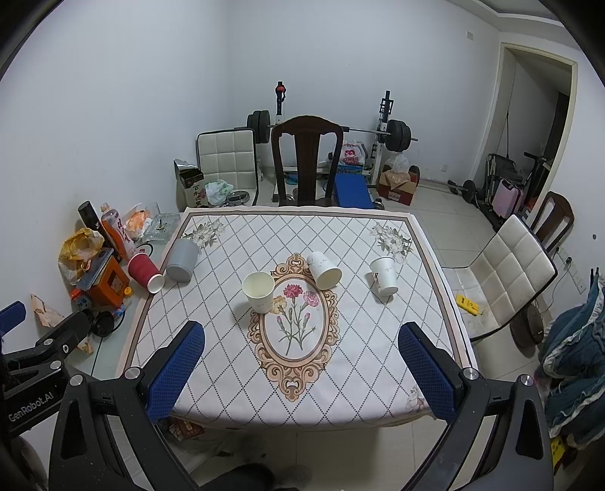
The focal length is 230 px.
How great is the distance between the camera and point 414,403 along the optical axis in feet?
1.316

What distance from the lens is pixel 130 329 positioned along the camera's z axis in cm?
50.1

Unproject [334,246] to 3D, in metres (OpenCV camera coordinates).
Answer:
(0.107, -0.029, 0.743)

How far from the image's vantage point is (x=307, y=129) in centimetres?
124.6

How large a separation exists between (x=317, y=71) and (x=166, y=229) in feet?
6.690

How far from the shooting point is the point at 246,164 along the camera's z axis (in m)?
1.479

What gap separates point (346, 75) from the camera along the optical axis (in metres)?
1.749

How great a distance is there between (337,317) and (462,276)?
36.68 inches

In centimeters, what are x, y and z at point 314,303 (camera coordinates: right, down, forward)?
(3.5, 12.4, 59.7)

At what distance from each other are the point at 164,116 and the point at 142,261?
2.889 ft

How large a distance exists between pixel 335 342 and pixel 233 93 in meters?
2.403

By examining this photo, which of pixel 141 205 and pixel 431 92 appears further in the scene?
pixel 431 92

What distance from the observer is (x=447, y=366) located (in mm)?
73

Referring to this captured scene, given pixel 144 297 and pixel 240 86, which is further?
pixel 240 86

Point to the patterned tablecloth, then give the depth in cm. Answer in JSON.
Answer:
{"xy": [227, 340], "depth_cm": 51.4}

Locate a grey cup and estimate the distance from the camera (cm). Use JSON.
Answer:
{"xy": [182, 261], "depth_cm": 59.3}

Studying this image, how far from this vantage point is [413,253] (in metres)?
0.728

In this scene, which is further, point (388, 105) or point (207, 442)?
point (388, 105)

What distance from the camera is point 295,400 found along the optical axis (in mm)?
423

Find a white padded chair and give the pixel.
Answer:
(503, 280)

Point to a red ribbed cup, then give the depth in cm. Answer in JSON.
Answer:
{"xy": [146, 273], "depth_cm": 56.1}
